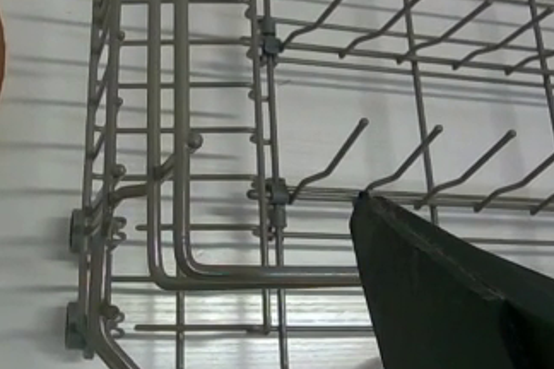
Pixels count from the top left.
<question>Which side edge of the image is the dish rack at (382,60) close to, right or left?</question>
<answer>Right</answer>
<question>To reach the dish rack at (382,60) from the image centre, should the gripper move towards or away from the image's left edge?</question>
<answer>Away from</answer>
